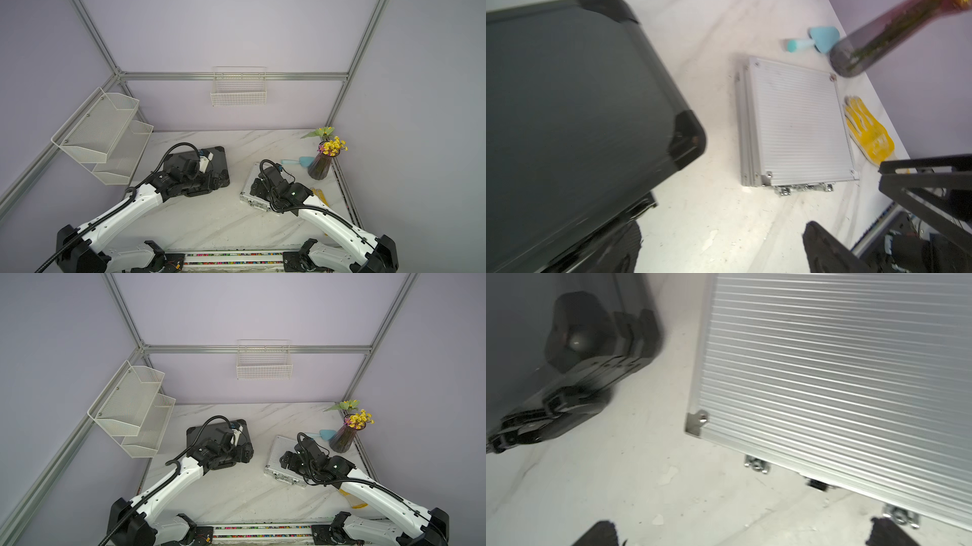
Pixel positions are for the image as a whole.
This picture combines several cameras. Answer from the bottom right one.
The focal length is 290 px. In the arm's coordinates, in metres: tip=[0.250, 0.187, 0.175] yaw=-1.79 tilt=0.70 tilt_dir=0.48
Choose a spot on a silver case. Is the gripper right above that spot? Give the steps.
Silver case: at (893, 318)
Where the gripper would land: (818, 466)
Offset right in the picture: about 0.044 m
Offset up in the picture: about 0.084 m
Picture right, in the arm's axes = (cos(yaw), sin(yaw)) = (cos(-1.79), sin(-1.79)) = (-0.217, -0.976)
Picture up, in the arm's axes = (-sin(yaw), cos(yaw)) = (0.976, -0.217)
Move = offset right * picture right + offset up * picture up = 0.044 * (-0.217, -0.976) + 0.084 * (0.976, -0.217) = (0.072, -0.061) m
Target = tip + move = (0.250, 0.187) + (0.072, -0.061) = (0.322, 0.126) m
Length of the move = sqrt(0.072^2 + (-0.061)^2) = 0.094 m
Lined up (within 0.02 m)? 0.094 >= 0.02, so no
